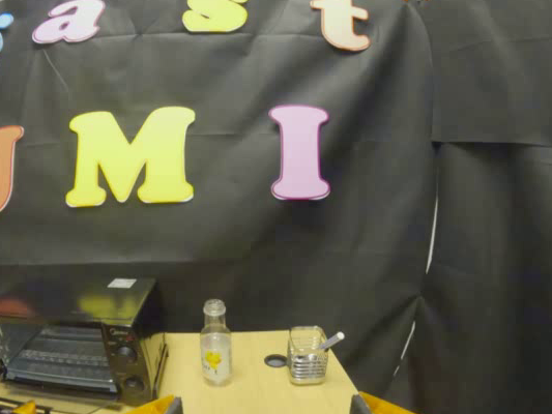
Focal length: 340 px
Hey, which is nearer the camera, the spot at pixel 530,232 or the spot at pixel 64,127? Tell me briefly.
The spot at pixel 530,232, it seems.
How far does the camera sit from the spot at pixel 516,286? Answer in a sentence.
The spot at pixel 516,286 sits about 66.7 cm away.
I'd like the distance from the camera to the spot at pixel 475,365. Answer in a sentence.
The depth is 72.4 cm.
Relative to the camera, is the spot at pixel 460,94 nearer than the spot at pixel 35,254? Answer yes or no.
No
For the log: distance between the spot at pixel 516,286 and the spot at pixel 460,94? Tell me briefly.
About 65.8 cm.
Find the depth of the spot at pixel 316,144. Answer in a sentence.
It's 93.3 cm away.
